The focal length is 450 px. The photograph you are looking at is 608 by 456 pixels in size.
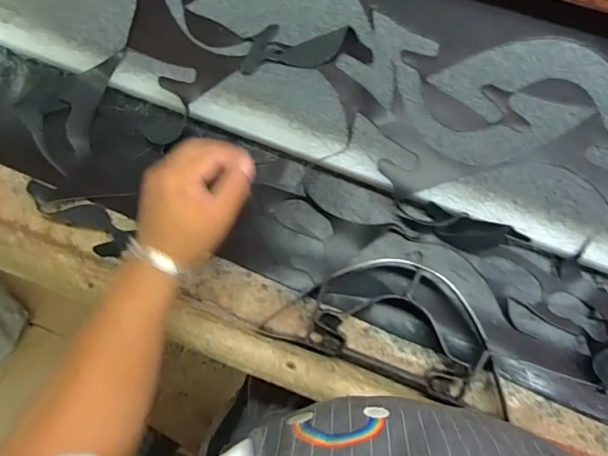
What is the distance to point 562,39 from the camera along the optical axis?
0.475 metres

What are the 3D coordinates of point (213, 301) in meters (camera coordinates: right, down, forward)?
(-0.098, 0.079, 0.513)

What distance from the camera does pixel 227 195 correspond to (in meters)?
0.398

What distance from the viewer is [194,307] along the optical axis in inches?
19.58

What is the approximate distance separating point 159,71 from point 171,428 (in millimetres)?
1168

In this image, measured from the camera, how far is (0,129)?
22.71 inches

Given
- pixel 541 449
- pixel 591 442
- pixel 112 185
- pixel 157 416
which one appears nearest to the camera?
pixel 541 449

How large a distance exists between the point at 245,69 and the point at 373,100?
152 millimetres

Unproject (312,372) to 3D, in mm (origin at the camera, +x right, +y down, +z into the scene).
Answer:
(9, 142, 456)

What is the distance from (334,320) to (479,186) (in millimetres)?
210

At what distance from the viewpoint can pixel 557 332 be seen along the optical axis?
0.468 metres

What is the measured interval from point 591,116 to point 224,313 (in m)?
0.451

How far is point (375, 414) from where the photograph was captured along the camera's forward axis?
298mm

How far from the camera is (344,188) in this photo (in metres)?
0.527

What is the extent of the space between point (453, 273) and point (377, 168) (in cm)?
14.4

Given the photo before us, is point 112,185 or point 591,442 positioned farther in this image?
point 112,185

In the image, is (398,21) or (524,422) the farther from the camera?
(398,21)

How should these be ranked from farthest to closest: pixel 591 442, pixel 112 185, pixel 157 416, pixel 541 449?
pixel 157 416
pixel 112 185
pixel 591 442
pixel 541 449

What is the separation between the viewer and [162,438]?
1394 mm

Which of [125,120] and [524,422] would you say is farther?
[125,120]

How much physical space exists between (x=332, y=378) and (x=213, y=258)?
0.185m

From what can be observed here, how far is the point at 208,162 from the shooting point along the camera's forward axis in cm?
39.8

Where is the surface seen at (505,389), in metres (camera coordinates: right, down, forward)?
(0.209, 0.166, 0.460)
